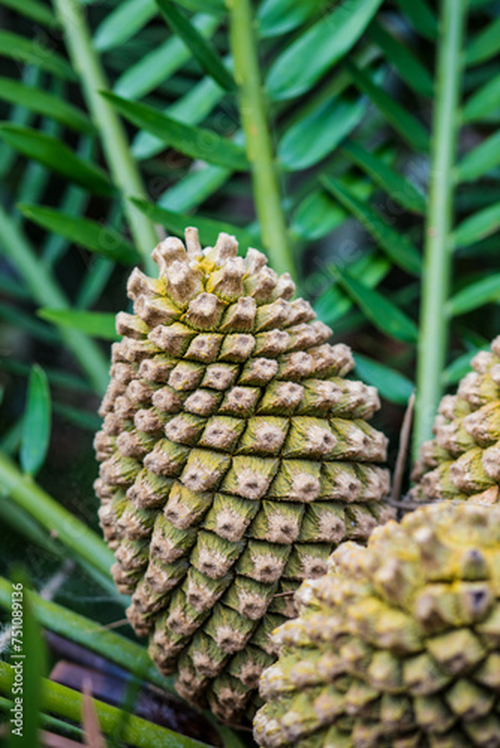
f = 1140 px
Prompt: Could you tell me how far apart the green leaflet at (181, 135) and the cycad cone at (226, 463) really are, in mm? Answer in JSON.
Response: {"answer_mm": 361}

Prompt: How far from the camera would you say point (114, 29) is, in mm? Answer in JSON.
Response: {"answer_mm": 1143}

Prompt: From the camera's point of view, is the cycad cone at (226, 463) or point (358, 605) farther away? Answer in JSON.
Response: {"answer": "cycad cone at (226, 463)"}

